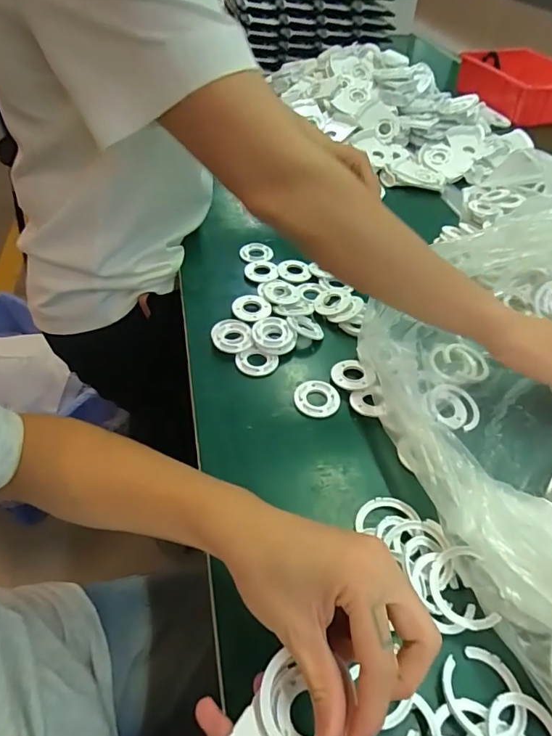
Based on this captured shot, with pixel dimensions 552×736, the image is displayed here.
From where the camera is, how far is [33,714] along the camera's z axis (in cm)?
37.9

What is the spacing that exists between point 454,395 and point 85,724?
0.436 m

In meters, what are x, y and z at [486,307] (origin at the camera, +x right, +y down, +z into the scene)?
(0.176, -0.051, 0.386)

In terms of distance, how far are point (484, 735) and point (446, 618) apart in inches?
2.48

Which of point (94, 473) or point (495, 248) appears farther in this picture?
point (495, 248)

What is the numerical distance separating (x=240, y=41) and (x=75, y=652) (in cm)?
52.6

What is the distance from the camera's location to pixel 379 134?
857mm

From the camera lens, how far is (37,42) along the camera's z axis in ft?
1.210

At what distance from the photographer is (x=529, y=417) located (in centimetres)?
46.3

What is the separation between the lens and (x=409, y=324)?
1.478ft

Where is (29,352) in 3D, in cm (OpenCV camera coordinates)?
(-66.1, -4.4, 124.0)

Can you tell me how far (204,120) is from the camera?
1.073 ft

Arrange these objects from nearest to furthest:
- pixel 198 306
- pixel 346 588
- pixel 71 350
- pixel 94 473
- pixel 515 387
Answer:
pixel 346 588, pixel 94 473, pixel 515 387, pixel 198 306, pixel 71 350

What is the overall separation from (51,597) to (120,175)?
43.9 cm

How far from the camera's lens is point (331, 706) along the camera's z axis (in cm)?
23.3

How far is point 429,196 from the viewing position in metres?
0.807

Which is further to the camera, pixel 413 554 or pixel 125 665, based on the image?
pixel 125 665

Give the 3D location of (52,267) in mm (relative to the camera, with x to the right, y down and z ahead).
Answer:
(-274, -124, 564)

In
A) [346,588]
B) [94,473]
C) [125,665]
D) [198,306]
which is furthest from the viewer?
[198,306]

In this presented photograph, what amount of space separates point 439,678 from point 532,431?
0.245 meters

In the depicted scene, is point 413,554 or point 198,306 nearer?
point 413,554

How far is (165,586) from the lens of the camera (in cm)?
50.3

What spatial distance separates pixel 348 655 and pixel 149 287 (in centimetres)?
45.4
